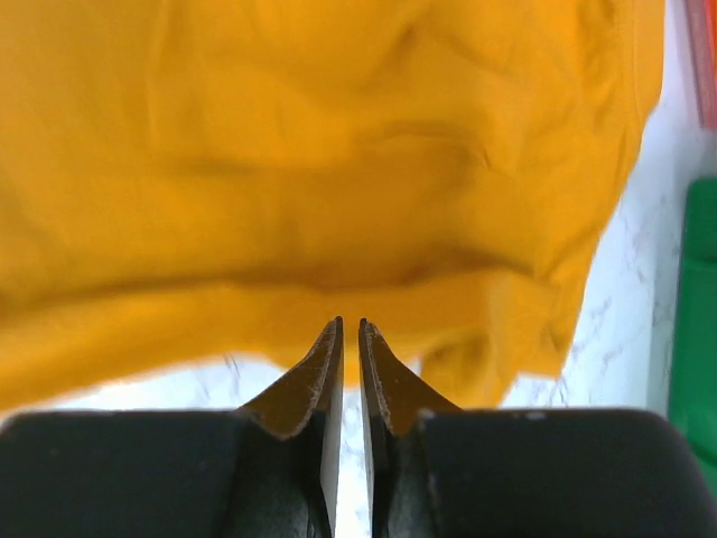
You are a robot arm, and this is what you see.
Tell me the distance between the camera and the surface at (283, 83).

The camera is 7 inches from the surface at (283, 83).

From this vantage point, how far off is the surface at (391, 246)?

8 inches from the camera.

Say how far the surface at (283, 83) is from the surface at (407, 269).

Straight line: 4 inches.

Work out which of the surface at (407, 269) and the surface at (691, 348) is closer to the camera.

The nearer one is the surface at (407, 269).

